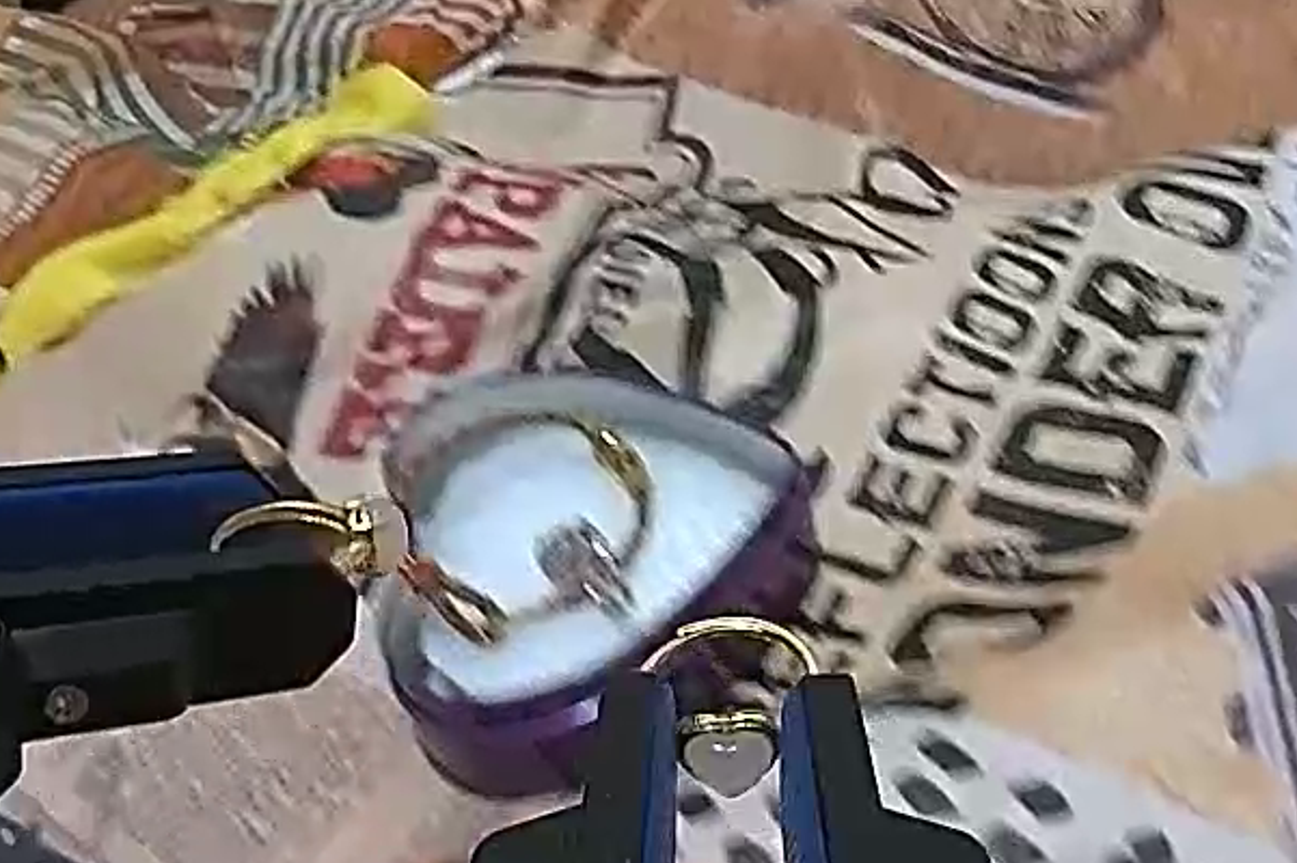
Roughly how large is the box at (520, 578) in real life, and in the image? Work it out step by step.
Actual span ≈ 9.9 cm
Edge pixels: (387, 680), (733, 419)
Apparent span = √((733 − 387)² + (680 − 419)²) = 433 px
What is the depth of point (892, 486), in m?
0.325
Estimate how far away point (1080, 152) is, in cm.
54.1
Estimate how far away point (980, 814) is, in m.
0.217
